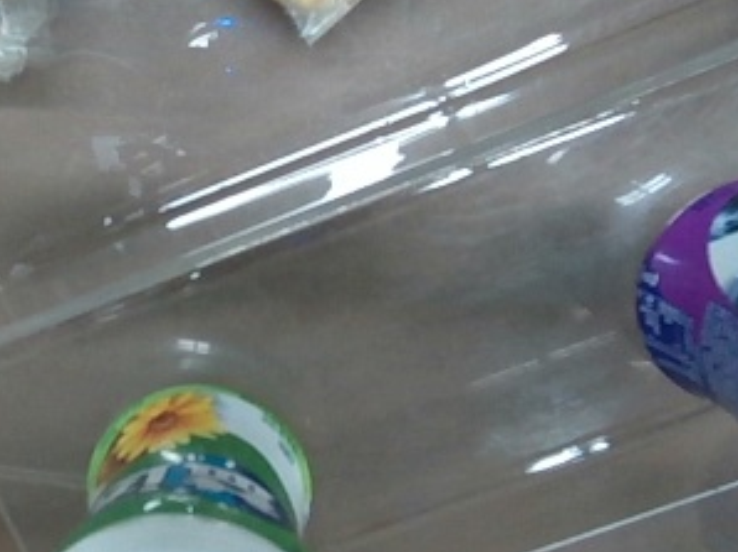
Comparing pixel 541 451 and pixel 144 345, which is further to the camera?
pixel 541 451

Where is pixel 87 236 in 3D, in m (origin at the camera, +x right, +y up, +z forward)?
(-0.088, 0.012, 0.290)

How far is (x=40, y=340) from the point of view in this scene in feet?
0.71

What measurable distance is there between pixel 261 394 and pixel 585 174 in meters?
0.09

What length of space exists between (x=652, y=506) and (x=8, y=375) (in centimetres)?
20.8

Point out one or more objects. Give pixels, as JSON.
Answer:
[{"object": "clear stand", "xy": [427, 303]}]

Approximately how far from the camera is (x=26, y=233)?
289 mm

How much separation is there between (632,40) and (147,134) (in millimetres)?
147

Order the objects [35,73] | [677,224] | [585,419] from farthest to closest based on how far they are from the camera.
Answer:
[35,73] → [585,419] → [677,224]

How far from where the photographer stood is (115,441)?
0.20m

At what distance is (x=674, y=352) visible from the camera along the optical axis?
20.6 centimetres

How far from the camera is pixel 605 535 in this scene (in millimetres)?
324

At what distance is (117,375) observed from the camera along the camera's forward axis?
0.22 meters

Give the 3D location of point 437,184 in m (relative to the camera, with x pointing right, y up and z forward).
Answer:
(0.014, 0.020, 0.216)

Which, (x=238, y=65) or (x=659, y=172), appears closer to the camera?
(x=659, y=172)

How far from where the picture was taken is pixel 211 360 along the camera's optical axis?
0.740ft

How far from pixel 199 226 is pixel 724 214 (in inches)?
5.95

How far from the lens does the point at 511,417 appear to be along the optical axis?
246 millimetres
